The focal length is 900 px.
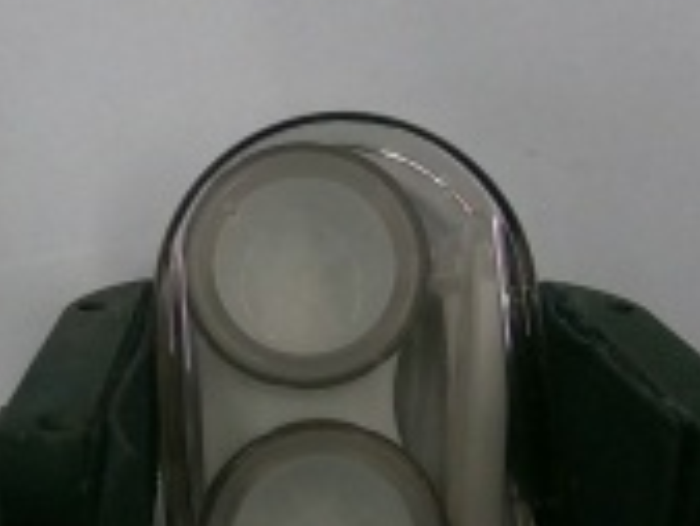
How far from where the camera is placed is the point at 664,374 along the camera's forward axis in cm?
7.5

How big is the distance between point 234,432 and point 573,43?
0.07 metres

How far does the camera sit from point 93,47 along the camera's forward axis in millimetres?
118

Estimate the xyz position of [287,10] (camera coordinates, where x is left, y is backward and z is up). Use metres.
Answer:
(0.009, -0.121, 0.034)

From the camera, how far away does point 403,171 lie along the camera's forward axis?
0.291 ft

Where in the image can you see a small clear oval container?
[345,420]

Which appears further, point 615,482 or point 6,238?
point 6,238

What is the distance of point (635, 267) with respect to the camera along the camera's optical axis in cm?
11.8

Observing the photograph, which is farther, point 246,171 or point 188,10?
point 188,10

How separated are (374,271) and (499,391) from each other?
0.02 metres

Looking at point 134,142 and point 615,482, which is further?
point 134,142

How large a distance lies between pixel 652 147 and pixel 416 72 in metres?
0.03

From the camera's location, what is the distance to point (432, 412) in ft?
0.27

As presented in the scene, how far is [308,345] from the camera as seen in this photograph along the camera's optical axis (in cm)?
8.3

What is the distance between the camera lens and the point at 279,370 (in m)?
0.08

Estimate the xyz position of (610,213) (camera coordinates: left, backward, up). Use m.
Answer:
(-0.033, -0.120, 0.006)

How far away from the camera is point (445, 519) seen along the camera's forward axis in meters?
0.08
